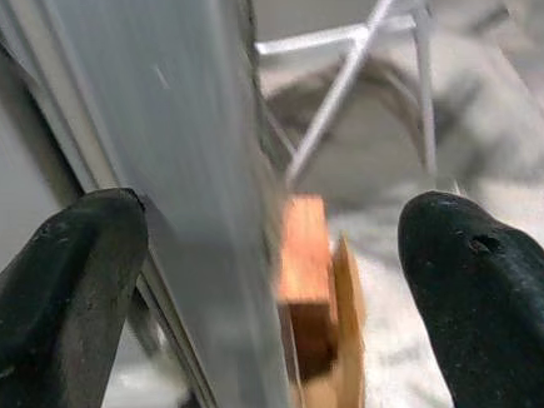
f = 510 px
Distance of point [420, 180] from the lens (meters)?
1.162 m.
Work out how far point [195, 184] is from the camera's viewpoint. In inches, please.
4.1 in.
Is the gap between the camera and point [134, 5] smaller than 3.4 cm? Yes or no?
No.
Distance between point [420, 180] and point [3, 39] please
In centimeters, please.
114.6 cm.
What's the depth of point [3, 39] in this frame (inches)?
3.1 in.
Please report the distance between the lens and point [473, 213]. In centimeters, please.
8.8 cm.
